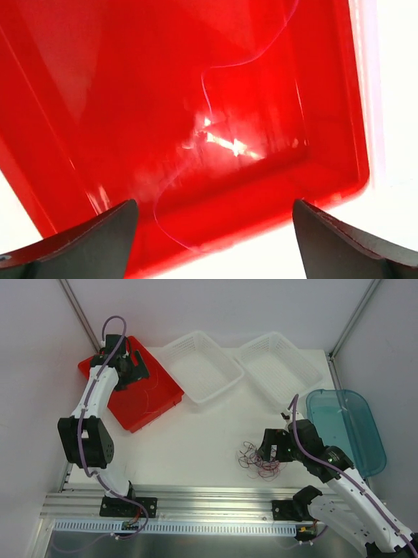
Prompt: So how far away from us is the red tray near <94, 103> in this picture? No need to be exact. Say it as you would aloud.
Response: Twenty-seven centimetres.

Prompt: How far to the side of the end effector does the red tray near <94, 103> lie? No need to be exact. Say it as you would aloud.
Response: Left: twelve centimetres.

